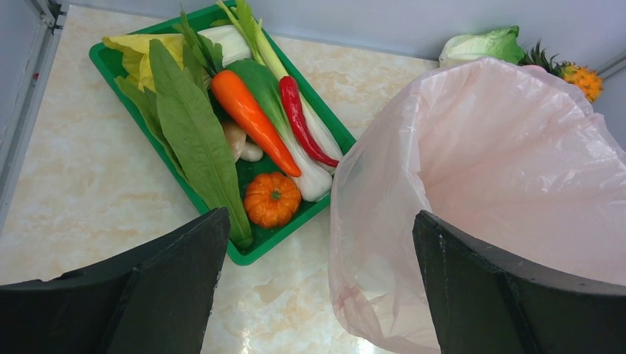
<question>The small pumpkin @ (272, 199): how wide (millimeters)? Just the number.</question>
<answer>73</answer>
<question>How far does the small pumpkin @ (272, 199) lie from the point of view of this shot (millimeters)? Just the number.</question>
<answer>430</answer>
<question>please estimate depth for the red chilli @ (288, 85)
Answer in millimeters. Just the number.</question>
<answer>455</answer>
